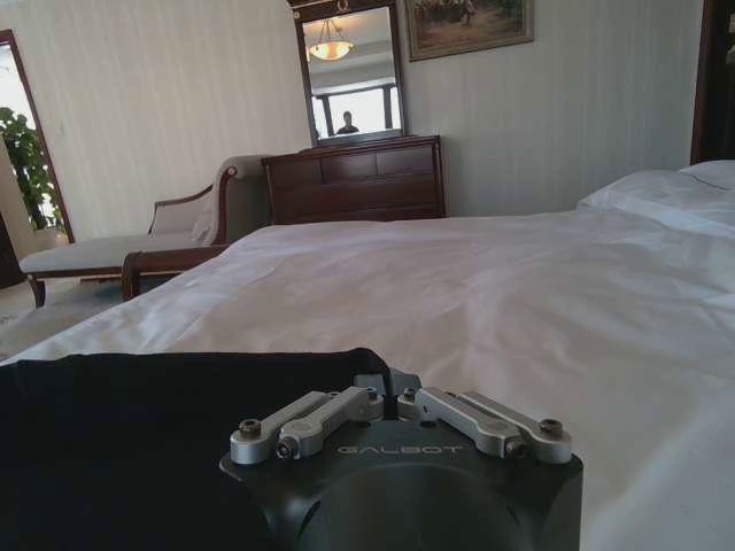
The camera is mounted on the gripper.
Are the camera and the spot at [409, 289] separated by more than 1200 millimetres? no
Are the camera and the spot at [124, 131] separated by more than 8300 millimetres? no
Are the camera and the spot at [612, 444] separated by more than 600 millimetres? no
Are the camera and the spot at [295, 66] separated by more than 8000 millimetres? no
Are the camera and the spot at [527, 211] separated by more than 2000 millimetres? yes
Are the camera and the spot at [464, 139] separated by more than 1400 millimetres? yes
